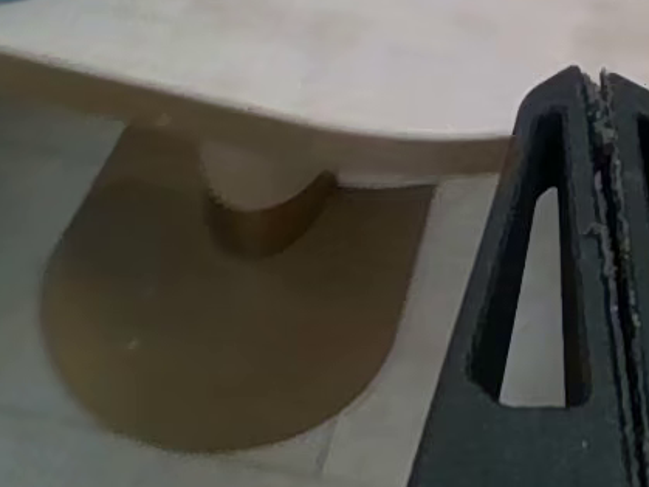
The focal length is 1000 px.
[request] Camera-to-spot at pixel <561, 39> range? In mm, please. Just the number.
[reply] 340
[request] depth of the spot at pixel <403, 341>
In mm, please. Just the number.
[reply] 1140
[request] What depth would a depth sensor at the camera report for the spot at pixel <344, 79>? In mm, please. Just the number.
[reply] 326
